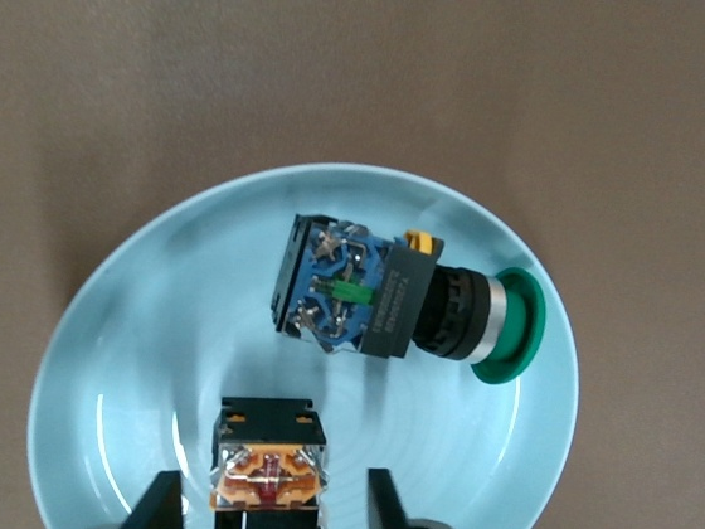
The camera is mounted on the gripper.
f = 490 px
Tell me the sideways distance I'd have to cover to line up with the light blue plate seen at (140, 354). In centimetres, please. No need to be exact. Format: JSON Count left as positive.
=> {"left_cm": 4}
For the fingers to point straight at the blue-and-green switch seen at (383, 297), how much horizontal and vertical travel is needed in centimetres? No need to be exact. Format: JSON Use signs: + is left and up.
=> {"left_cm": -3, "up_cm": 7}
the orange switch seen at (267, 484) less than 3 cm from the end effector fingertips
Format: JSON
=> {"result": true}
